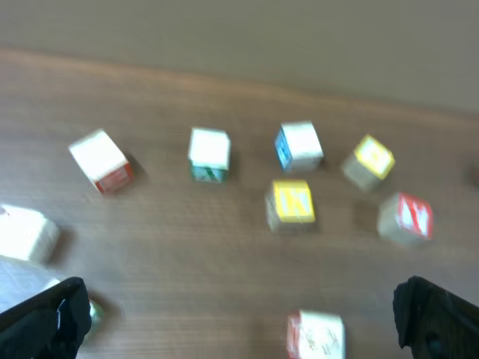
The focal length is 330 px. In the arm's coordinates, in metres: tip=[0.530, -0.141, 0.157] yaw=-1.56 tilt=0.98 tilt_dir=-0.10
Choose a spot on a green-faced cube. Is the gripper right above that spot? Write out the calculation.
Green-faced cube: pixel (209, 155)
Going straight down, the gripper lands at: (208, 333)
Error right in the image ≈ -0.012 m
Error up in the image ≈ 0.130 m
Image right, in the arm's axes = (cos(yaw), sin(yaw)) = (cos(-1.56), sin(-1.56)) = (0.011, -1.000)
Image up, in the arm's axes = (-sin(yaw), cos(yaw)) = (1.000, 0.011)
Move = error right × image right + error up × image up = -0.012 × (0.011, -1.000) + 0.130 × (1.000, 0.011) = (0.130, 0.013) m
New position = tip + move = (0.530, -0.141) + (0.130, 0.013) = (0.660, -0.128) m
Distance to move = √(0.130² + 0.013²) = 0.131 m
Lined up (within 0.02 m)? 0.131 ≥ 0.02, so no
